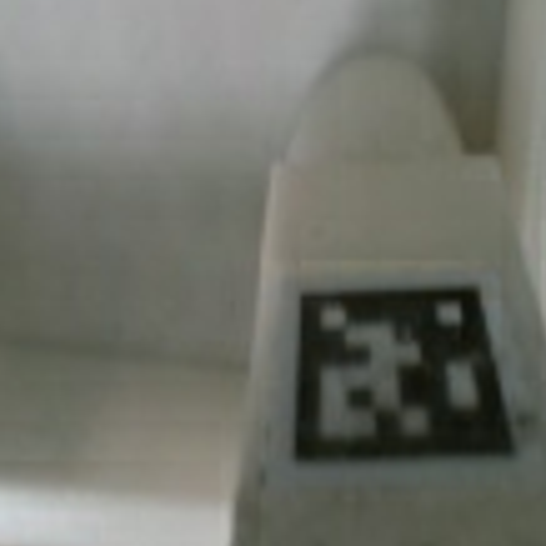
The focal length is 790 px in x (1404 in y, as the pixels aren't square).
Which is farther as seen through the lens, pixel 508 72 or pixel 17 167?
pixel 17 167

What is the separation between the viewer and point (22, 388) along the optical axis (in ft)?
0.490

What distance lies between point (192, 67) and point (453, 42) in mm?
45

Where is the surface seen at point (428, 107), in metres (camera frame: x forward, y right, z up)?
(0.127, 0.025, 0.015)

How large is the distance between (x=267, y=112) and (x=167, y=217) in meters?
0.022

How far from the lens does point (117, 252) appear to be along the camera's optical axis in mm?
151

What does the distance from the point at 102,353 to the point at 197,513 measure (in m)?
0.035

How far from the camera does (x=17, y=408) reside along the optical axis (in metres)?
0.146

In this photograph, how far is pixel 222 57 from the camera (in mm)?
139

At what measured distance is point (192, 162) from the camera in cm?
14.4

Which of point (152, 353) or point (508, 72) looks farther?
point (152, 353)

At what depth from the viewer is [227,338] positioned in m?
0.151

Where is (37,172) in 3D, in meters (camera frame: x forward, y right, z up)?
(0.149, -0.042, 0.010)

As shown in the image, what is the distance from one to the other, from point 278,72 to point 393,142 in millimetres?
24

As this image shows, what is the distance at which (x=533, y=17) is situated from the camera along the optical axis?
11.7 cm

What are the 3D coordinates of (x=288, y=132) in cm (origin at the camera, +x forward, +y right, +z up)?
(14.0, 0.3, 1.4)

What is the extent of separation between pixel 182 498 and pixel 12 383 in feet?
0.129

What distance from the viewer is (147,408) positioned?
0.145 m

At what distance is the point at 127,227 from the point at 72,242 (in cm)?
1.1

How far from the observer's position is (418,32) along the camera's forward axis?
0.433 feet
